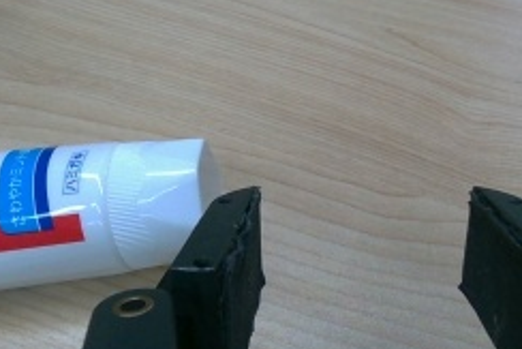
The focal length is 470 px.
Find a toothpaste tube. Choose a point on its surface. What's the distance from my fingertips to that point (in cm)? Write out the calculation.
Where the fingertips would meet: at (360, 219), depth ≈ 11.2 cm
Toothpaste tube: at (18, 219), depth ≈ 12.5 cm
Forward = object depth - fingertip depth = 12.5 - 11.2 = 1.3 cm
Right of the fingertips ≈ -9.1 cm
Down from the fingertips ≈ 0.1 cm
Total distance = sqrt(forward^2 + right^2 + down^2) = sqrt(1.3^2 + (-9.1)^2 + 0.1^2) = 9.2 cm
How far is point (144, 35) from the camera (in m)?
0.219
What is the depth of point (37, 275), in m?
0.131
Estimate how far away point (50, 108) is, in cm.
19.0
